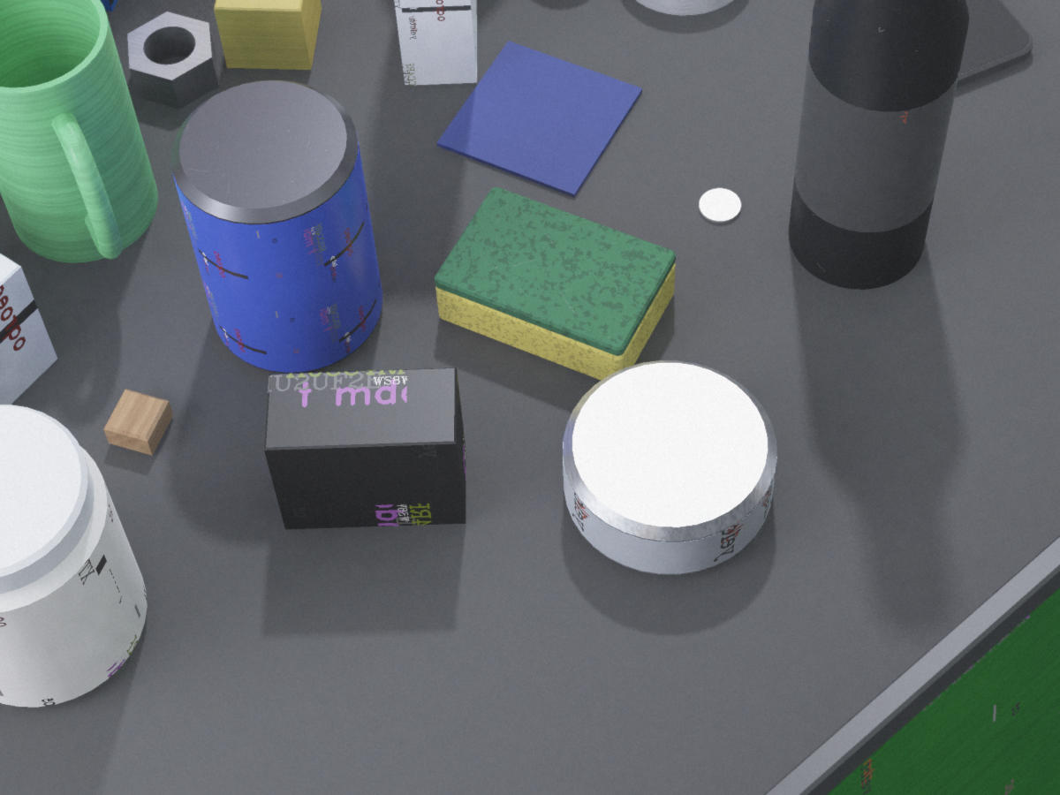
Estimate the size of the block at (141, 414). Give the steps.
Real span ≈ 2.3 cm
Endpoints: (125, 447), (151, 397)
Apparent span = √((151 − 125)² + (447 − 397)²) = 56 px
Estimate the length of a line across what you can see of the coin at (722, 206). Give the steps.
Real span ≈ 1.9 cm
Endpoints: (699, 206), (740, 206)
Apparent span = 740 − 699 = 41 px
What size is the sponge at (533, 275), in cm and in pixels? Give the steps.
Real span ≈ 9.2 cm
Endpoints: (455, 245), (656, 323)
Apparent span = √((656 − 455)² + (323 − 245)²) = 216 px
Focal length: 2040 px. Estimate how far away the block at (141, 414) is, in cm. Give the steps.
Distance = focal length × real span / apparent span = 2040 × 2.3 / 56 = 83.8 cm
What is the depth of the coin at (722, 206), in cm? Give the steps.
Distance = focal length × real span / apparent span = 2040 × 1.9 / 41 = 94.5 cm
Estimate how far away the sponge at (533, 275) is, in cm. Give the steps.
Distance = focal length × real span / apparent span = 2040 × 9.2 / 216 = 86.9 cm
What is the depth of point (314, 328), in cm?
84.7
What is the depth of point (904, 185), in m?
0.83
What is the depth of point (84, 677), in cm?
77.8
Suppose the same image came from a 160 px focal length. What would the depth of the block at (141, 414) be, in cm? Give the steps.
Distance = focal length × real span / apparent span = 160 × 2.3 / 56 = 6.6 cm
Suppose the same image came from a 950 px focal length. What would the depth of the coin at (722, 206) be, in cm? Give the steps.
Distance = focal length × real span / apparent span = 950 × 1.9 / 41 = 44.0 cm
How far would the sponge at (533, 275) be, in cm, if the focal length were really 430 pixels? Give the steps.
Distance = focal length × real span / apparent span = 430 × 9.2 / 216 = 18.3 cm
